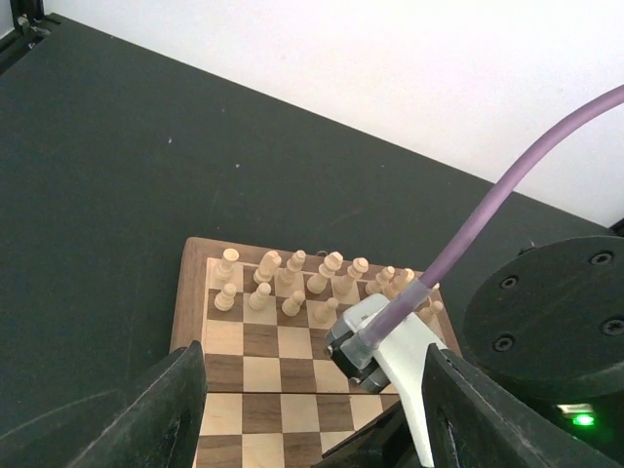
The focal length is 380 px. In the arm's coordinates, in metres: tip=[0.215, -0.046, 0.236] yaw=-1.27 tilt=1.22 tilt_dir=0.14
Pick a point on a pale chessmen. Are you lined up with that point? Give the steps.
Pale chessmen: at (332, 262)
Where the gripper would land, going straight down: below the image
Gap right in the image ≈ 0.085 m
Gap up in the image ≈ 0.178 m
Image right, in the arm's axes = (cos(yaw), sin(yaw)) = (cos(-1.27), sin(-1.27)) = (0.296, -0.955)
Image up, in the arm's axes = (-sin(yaw), cos(yaw)) = (0.955, 0.296)
Move = gap right × image right + gap up × image up = 0.085 × (0.296, -0.955) + 0.178 × (0.955, 0.296) = (0.195, -0.028) m
Goal = tip + move = (0.215, -0.046) + (0.195, -0.028) = (0.410, -0.074) m
Distance to move = √(0.195² + (-0.028)²) = 0.197 m
Lined up (within 0.02 m)? 0.197 ≥ 0.02, so no
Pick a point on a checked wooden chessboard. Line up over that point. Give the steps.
Checked wooden chessboard: at (283, 405)
Where the gripper would land, going straight down: below the image
Gap right in the image ≈ 0.064 m
Gap up in the image ≈ 0.063 m
Image right, in the arm's axes = (cos(yaw), sin(yaw)) = (cos(-1.27), sin(-1.27)) = (0.296, -0.955)
Image up, in the arm's axes = (-sin(yaw), cos(yaw)) = (0.955, 0.296)
Move = gap right × image right + gap up × image up = 0.064 × (0.296, -0.955) + 0.063 × (0.955, 0.296) = (0.079, -0.042) m
Goal = tip + move = (0.215, -0.046) + (0.079, -0.042) = (0.294, -0.088) m
Distance to move = √(0.079² + (-0.042)²) = 0.089 m
Lined up before moving (within 0.02 m)? 0.089 ≥ 0.02, so no
